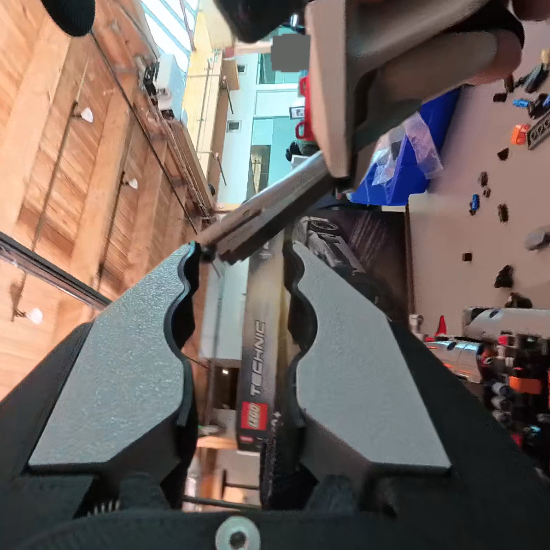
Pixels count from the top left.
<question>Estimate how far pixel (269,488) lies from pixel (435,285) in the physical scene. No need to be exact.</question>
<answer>Roughly 36 cm.</answer>
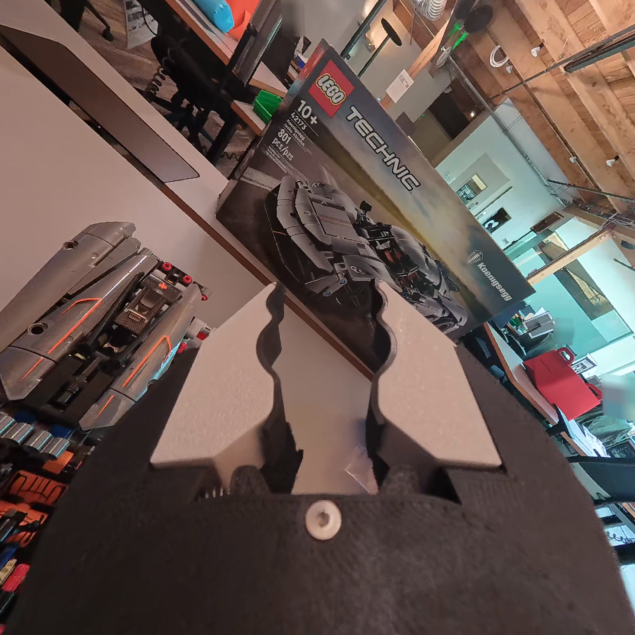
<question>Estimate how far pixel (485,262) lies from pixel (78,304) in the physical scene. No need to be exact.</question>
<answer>Roughly 42 cm.</answer>
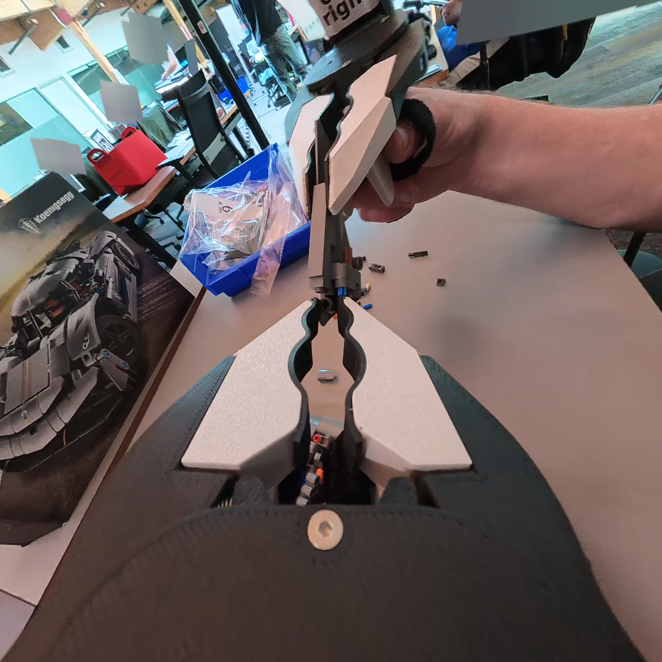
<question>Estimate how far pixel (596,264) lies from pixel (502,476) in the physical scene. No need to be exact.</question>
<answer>Roughly 31 cm.</answer>
